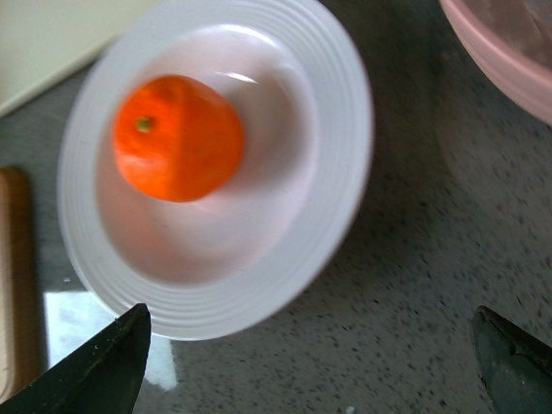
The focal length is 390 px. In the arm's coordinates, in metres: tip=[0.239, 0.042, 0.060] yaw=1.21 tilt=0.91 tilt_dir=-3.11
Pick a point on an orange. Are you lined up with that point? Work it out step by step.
Orange: pixel (178, 133)
Going straight down, the gripper lands at: (388, 332)
Offset right in the picture ~ -0.088 m
Offset up in the picture ~ 0.096 m
Picture right, in the arm's axes = (cos(yaw), sin(yaw)) = (cos(1.21), sin(1.21)) = (0.353, 0.936)
Picture up, in the arm's axes = (-sin(yaw), cos(yaw)) = (-0.936, 0.353)
Move = offset right * picture right + offset up * picture up = -0.088 * (0.353, 0.936) + 0.096 * (-0.936, 0.353) = (-0.121, -0.048) m
Goal = tip + move = (0.239, 0.042) + (-0.121, -0.048) = (0.118, -0.006) m
Distance to move = sqrt((-0.121)**2 + (-0.048)**2) = 0.130 m
Lined up (within 0.02 m)? 0.130 >= 0.02, so no
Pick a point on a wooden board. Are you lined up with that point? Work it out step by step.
Wooden board: pixel (3, 339)
Going straight down, the gripper lands at: (388, 332)
Offset right in the picture ~ -0.309 m
Offset up in the picture ~ -0.009 m
Picture right, in the arm's axes = (cos(yaw), sin(yaw)) = (cos(1.21), sin(1.21)) = (0.353, 0.936)
Picture up, in the arm's axes = (-sin(yaw), cos(yaw)) = (-0.936, 0.353)
Move = offset right * picture right + offset up * picture up = -0.309 * (0.353, 0.936) + (-0.009) * (-0.936, 0.353) = (-0.101, -0.292) m
Goal = tip + move = (0.239, 0.042) + (-0.101, -0.292) = (0.138, -0.250) m
Distance to move = sqrt((-0.101)**2 + (-0.292)**2) = 0.309 m
Lined up (within 0.02 m)? 0.309 >= 0.02, so no
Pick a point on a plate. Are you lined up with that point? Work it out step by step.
Plate: pixel (215, 263)
Going straight down, the gripper lands at: (388, 332)
Offset right in the picture ~ -0.097 m
Offset up in the picture ~ 0.039 m
Picture right, in the arm's axes = (cos(yaw), sin(yaw)) = (cos(1.21), sin(1.21)) = (0.353, 0.936)
Picture up, in the arm's axes = (-sin(yaw), cos(yaw)) = (-0.936, 0.353)
Move = offset right * picture right + offset up * picture up = -0.097 * (0.353, 0.936) + 0.039 * (-0.936, 0.353) = (-0.071, -0.077) m
Goal = tip + move = (0.239, 0.042) + (-0.071, -0.077) = (0.168, -0.035) m
Distance to move = sqrt((-0.071)**2 + (-0.077)**2) = 0.105 m
Lined up (within 0.02 m)? 0.105 >= 0.02, so no
